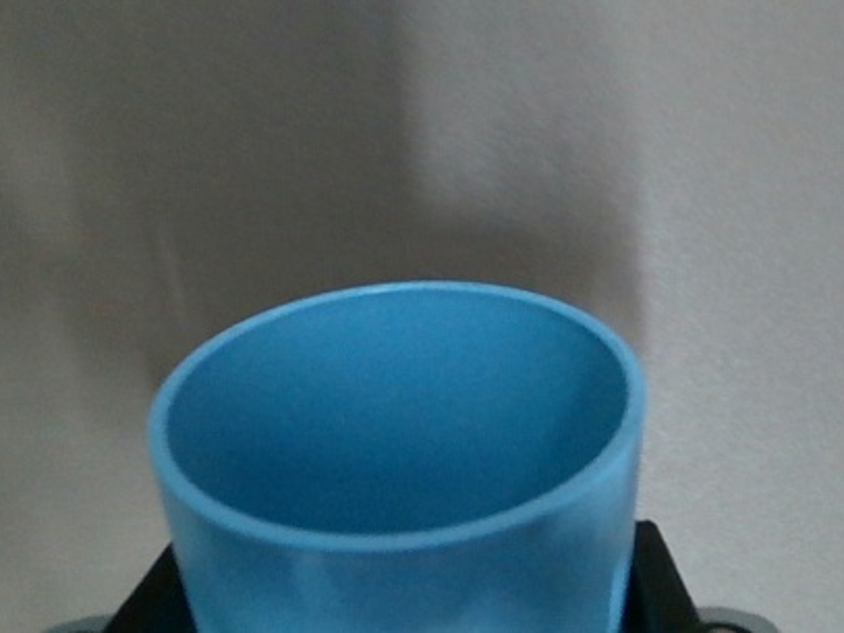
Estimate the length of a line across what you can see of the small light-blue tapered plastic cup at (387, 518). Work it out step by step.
Physical size ≈ 6.8 cm
Opposite edges: (169, 518), (633, 518)
Size in the image = 633 - 169 = 464 px
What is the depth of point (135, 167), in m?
0.170
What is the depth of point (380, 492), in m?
0.172
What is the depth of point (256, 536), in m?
0.103
